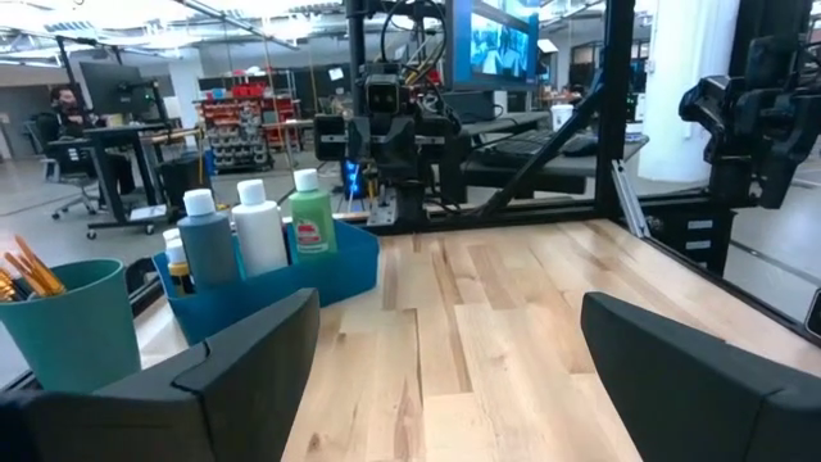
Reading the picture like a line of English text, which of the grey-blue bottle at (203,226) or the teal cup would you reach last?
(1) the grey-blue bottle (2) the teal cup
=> (1)
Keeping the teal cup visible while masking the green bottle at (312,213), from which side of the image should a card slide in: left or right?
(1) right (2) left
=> (1)
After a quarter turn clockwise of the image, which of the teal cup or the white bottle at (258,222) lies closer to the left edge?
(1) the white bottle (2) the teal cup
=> (2)
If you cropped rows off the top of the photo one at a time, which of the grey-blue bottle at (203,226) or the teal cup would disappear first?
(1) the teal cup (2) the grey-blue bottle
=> (2)
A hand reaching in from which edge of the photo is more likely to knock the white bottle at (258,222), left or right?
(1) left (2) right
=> (1)
